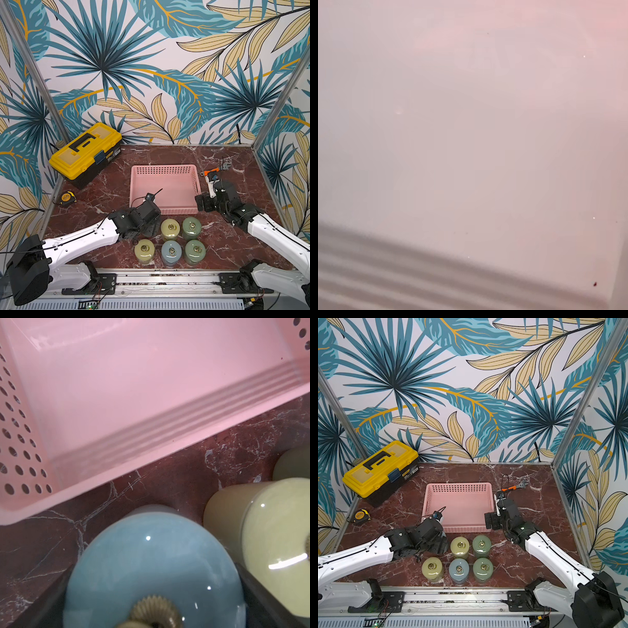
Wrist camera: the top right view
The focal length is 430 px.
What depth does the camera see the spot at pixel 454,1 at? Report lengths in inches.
Around 12.3 in.
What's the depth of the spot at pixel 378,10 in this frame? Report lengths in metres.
It's about 0.330 m away.
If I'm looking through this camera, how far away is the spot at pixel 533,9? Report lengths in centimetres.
28.9 cm.
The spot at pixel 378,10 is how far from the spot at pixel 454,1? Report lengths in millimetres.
That's roughly 52 mm.
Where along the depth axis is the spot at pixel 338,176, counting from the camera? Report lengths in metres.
Maybe 0.299 m.
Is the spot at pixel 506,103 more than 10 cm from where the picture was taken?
yes
